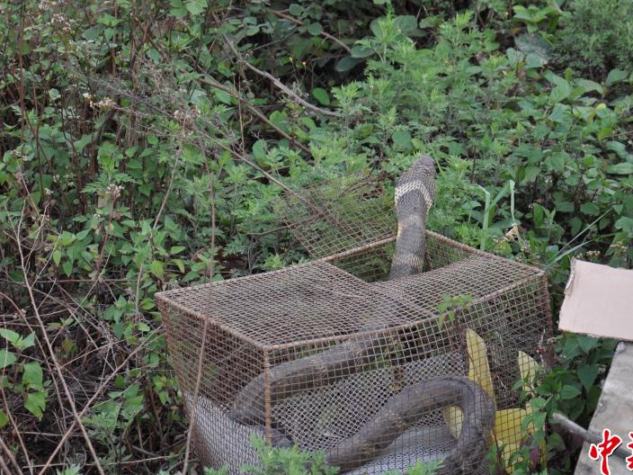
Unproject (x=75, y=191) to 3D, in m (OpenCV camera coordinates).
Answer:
(-1.10, -0.21, 4.13)

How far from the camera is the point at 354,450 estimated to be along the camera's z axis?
2.90 m

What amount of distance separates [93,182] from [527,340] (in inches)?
79.4

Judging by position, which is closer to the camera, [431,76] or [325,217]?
[325,217]

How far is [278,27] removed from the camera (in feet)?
20.0

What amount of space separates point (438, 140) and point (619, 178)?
103cm

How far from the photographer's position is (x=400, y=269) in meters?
3.62

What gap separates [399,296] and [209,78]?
78.6 inches

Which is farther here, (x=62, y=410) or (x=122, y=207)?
(x=122, y=207)

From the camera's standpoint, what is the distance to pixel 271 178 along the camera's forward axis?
3.98 m

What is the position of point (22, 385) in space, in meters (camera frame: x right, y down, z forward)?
(-0.99, 0.50, 3.05)

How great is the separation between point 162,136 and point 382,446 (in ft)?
6.28

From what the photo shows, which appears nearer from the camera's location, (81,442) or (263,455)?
(263,455)

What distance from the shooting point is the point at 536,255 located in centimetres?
395

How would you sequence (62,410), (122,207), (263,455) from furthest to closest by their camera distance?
(122,207), (62,410), (263,455)

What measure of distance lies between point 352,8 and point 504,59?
4.52ft

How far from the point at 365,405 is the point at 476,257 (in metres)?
0.81

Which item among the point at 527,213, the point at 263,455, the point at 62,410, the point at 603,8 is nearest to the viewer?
the point at 263,455

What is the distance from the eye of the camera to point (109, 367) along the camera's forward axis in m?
3.54

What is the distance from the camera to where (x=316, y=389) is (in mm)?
2967

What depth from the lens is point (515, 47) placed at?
6.16 metres

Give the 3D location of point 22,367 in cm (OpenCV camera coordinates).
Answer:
(-100, 44, 310)

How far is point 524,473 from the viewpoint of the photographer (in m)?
2.78
